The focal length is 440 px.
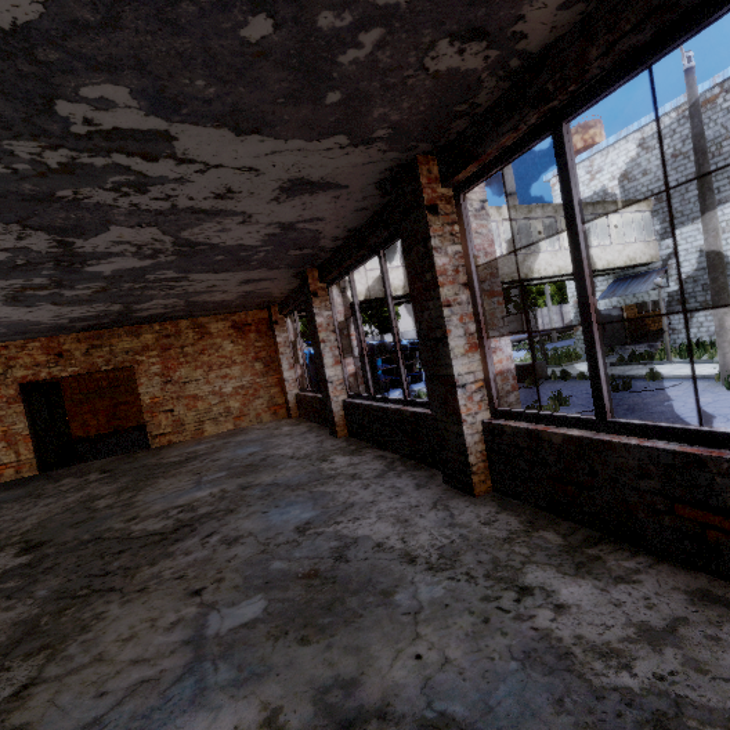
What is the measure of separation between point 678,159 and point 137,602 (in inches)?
1009

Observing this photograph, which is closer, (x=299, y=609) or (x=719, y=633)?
(x=719, y=633)

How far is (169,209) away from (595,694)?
4.77 meters

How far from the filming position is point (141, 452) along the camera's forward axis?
1137 cm

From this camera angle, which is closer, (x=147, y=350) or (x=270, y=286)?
(x=270, y=286)

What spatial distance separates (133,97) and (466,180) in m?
2.56

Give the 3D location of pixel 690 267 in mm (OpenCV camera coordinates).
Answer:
(15442, -4605, 19976)

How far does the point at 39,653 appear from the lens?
9.85 feet

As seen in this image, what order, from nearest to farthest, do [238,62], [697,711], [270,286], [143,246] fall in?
[697,711], [238,62], [143,246], [270,286]

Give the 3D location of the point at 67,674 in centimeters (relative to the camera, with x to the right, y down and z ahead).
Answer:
(-174, 182, 271)

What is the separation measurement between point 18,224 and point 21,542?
12.6 ft

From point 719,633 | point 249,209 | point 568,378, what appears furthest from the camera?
point 568,378

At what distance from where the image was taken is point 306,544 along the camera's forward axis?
3.85 meters

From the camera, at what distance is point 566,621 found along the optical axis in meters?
2.21

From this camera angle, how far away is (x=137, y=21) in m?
2.08

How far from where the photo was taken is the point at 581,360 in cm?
2294

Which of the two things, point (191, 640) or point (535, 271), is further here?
point (535, 271)

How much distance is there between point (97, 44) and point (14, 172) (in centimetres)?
158

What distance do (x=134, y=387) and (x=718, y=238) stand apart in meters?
20.5

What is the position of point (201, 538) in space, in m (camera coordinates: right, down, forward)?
(-1.61, 1.73, 4.50)

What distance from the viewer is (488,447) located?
4102mm

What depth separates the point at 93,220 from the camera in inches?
171

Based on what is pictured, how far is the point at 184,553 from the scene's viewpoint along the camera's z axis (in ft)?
13.8
